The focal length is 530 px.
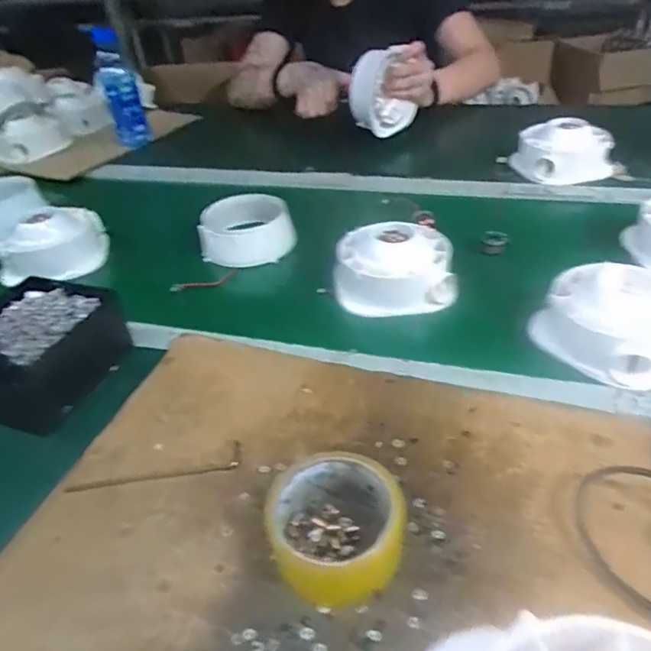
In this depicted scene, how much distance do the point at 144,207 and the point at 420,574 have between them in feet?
2.217

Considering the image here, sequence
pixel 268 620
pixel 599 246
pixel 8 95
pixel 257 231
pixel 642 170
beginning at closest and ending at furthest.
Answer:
pixel 268 620, pixel 257 231, pixel 599 246, pixel 8 95, pixel 642 170

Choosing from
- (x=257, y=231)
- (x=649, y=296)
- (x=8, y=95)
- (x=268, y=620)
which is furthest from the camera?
(x=8, y=95)

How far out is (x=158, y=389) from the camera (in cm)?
50.5

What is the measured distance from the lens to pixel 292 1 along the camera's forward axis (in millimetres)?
1188

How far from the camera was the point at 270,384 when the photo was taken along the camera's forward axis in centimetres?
50.3

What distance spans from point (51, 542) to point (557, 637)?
1.175ft

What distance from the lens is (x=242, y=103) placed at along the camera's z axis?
3.791 ft

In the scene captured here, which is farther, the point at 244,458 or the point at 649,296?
the point at 649,296

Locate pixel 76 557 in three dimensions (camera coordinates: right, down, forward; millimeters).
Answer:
(-178, 166, 381)

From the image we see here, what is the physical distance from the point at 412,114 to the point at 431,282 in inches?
20.98

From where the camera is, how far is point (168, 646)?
1.103 feet

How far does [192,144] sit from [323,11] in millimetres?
425

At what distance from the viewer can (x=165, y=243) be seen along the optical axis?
875 mm

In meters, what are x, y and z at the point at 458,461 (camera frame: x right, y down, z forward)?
(0.107, 0.110, 0.430)

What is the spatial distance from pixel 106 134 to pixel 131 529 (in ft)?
3.509

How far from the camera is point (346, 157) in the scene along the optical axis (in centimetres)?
120.4

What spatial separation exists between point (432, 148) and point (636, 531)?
0.927 meters

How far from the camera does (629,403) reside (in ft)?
1.505

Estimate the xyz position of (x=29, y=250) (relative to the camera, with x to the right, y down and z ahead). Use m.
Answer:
(-0.391, -0.099, 0.703)

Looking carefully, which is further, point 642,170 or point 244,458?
point 642,170

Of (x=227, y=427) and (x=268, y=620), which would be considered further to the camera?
(x=227, y=427)

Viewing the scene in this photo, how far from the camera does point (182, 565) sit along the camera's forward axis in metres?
0.376
